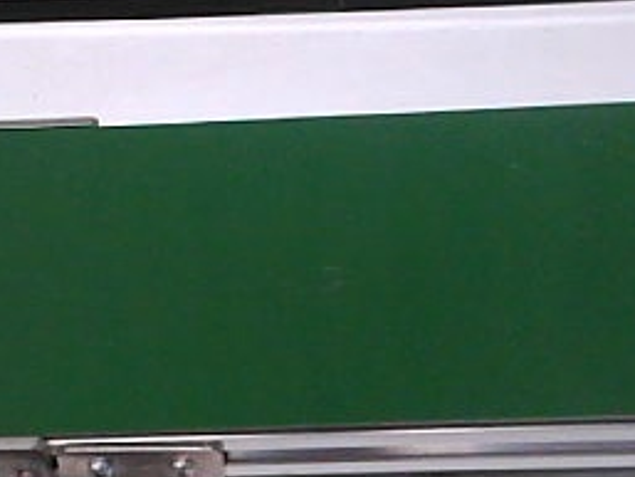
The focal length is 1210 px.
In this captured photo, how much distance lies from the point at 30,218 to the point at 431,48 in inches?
10.32

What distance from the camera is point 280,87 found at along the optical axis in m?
0.592

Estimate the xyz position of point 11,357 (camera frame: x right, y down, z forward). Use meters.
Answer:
(-0.096, 0.037, 0.374)

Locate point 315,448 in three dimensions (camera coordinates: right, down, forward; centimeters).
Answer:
(-0.1, 6.2, 35.4)

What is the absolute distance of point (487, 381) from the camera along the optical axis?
1.191ft

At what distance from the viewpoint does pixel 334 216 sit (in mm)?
420

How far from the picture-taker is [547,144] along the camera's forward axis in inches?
17.52

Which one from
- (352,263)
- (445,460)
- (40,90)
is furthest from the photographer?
(40,90)

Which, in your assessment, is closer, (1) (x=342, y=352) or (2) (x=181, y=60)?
(1) (x=342, y=352)

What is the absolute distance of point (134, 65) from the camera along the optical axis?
0.609m

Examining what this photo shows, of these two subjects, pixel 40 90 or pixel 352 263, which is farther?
pixel 40 90

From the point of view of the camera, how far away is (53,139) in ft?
1.489

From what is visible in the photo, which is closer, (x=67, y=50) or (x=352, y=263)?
(x=352, y=263)

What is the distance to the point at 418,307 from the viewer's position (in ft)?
1.270

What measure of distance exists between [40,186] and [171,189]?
0.048 meters

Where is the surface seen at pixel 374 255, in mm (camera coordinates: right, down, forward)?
(19, 6, 405)

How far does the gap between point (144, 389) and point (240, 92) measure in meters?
0.255

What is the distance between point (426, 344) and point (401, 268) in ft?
0.115

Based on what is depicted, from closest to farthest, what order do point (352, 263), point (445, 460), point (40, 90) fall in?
point (445, 460), point (352, 263), point (40, 90)

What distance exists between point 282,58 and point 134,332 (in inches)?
10.31

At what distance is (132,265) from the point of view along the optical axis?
0.405 m

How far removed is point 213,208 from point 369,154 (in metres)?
0.062

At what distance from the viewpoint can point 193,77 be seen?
1.969ft
